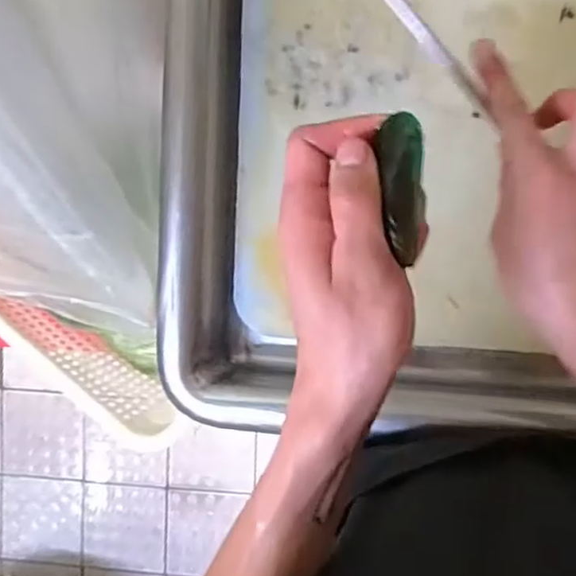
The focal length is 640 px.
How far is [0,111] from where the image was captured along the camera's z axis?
1.319 feet

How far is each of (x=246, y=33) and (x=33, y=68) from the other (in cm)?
17.9

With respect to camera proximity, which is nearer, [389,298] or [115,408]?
[389,298]

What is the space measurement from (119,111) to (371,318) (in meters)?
0.340

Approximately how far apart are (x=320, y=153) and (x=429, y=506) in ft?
0.681

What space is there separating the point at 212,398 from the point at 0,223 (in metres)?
0.188

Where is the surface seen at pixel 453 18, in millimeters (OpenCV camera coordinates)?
(136, -218, 503)

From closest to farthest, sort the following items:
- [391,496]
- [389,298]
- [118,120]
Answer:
[389,298]
[391,496]
[118,120]

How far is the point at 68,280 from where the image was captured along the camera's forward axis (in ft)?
1.673

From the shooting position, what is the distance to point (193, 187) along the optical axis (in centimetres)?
53.1

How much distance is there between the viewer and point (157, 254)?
0.548 m

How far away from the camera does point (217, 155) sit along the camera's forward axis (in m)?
0.536

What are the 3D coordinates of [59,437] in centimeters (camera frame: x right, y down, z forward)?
(-50.1, 34.1, 158.4)

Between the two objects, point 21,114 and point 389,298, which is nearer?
point 389,298

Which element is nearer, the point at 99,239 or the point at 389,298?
the point at 389,298

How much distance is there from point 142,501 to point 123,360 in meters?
0.788

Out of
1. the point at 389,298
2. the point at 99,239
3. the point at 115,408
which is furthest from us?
the point at 115,408

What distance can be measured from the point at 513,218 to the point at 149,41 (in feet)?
1.193

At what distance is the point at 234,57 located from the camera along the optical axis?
0.541 meters

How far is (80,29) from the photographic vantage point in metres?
0.508

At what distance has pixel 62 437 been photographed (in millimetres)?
1585

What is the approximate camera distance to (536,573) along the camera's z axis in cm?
27.0

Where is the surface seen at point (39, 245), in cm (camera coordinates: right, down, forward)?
(-16.5, -2.9, 48.3)
